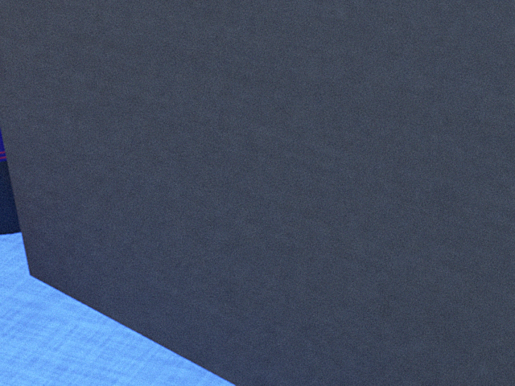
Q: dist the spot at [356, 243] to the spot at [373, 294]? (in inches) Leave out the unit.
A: 0.7
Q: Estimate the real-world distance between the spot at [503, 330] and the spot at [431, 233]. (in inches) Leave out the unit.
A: 1.2
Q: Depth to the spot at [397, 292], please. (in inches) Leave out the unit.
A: 9.8
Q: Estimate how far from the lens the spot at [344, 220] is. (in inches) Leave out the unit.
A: 9.9
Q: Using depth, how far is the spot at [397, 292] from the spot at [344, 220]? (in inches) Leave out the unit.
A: 1.0
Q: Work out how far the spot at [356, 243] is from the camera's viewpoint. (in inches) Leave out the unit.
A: 9.9
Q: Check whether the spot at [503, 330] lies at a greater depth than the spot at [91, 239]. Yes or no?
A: no
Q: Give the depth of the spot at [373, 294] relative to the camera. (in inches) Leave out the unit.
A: 10.1
